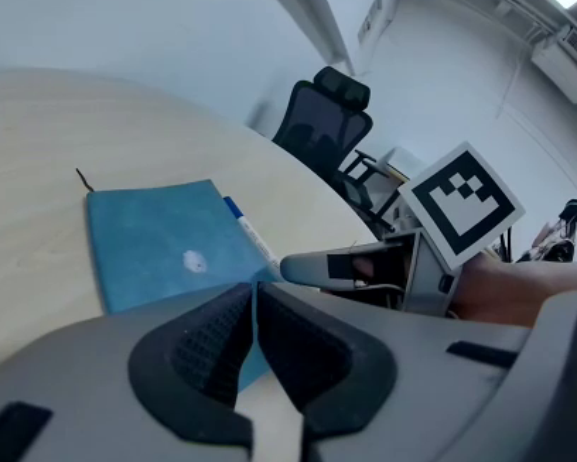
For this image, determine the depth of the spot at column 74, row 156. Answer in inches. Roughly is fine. 7in
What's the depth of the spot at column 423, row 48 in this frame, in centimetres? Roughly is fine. 182cm
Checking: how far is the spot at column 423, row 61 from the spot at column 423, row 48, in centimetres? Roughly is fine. 17cm
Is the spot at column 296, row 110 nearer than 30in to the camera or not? no
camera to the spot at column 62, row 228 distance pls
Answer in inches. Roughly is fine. 5in
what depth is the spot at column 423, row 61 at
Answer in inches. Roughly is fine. 75in
